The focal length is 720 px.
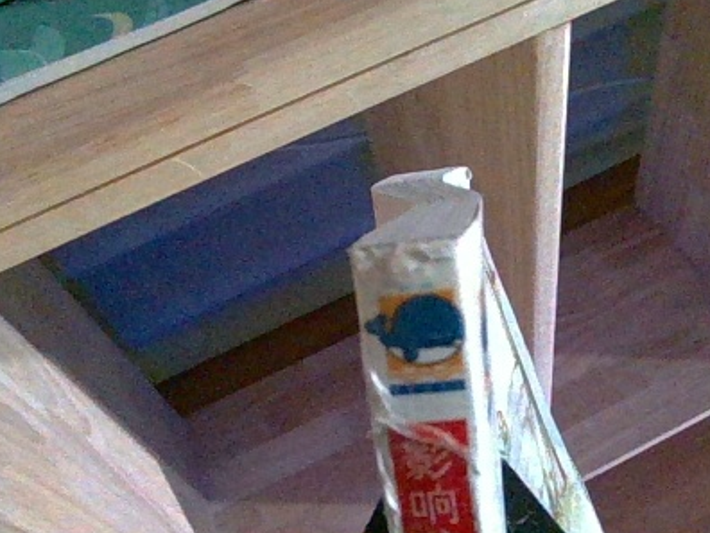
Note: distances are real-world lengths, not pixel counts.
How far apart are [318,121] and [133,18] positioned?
80 millimetres

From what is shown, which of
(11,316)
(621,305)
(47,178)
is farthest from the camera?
(621,305)

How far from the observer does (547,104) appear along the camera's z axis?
12.68 inches

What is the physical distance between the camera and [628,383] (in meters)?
0.767

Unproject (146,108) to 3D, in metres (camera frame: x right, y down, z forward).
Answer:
(-0.072, -0.054, 0.256)

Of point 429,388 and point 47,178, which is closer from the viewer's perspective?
point 429,388

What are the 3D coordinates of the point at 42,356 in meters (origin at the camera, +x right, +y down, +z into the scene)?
(-0.233, 0.067, 0.537)

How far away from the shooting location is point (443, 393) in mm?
59

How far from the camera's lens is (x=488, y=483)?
2.35 inches

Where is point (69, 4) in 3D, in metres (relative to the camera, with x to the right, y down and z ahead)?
(-0.113, -0.103, 0.297)

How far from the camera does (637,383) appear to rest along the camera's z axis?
2.514 feet

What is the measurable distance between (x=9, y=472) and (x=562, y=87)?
1.174ft

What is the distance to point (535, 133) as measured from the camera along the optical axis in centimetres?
33.7

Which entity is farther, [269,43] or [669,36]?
[669,36]

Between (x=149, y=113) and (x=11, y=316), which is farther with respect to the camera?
(x=11, y=316)

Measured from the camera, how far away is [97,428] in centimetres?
58.2

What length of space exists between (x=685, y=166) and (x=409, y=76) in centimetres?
60.8

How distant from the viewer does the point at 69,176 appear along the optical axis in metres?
0.251

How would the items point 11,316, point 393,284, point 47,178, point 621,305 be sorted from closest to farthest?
point 393,284, point 47,178, point 11,316, point 621,305

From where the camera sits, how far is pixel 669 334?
79.5cm

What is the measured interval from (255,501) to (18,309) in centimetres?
39.4

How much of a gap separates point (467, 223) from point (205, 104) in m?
0.208

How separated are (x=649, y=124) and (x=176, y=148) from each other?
686 mm
